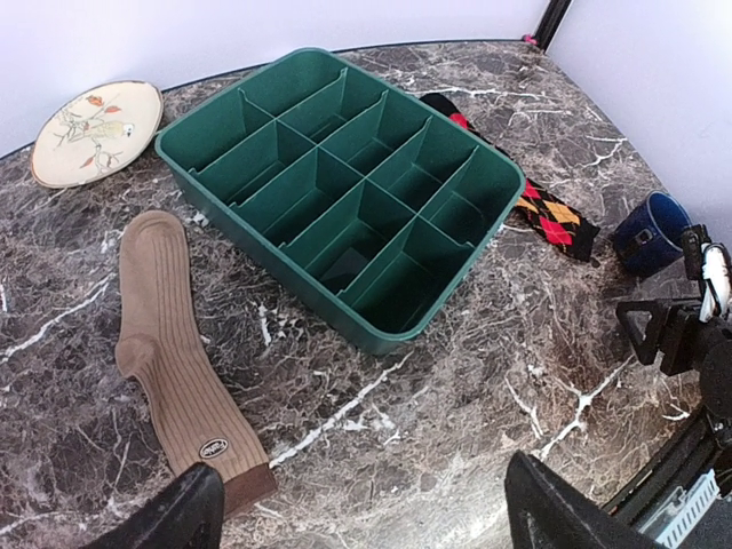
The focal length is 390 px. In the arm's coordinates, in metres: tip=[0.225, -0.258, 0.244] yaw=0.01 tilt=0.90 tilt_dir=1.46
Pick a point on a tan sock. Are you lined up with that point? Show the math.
Tan sock: at (199, 423)
Where the gripper would land if lowered vertically: (324, 469)
Offset right in the picture ≈ -0.108 m
Offset up in the picture ≈ 0.033 m
Picture right, in the arm's axes = (cos(yaw), sin(yaw)) = (cos(0.01), sin(0.01)) = (1.000, 0.010)
Picture up, in the arm's axes = (-sin(yaw), cos(yaw)) = (-0.010, 1.000)
Move = offset right × picture right + offset up × picture up = -0.108 × (1.000, 0.010) + 0.033 × (-0.010, 1.000) = (-0.108, 0.032) m
New position = tip + move = (0.225, -0.258) + (-0.108, 0.032) = (0.117, -0.226) m
Length of the move = √((-0.108)² + 0.032²) = 0.113 m
Lined up (within 0.02 m)? 0.113 ≥ 0.02, so no
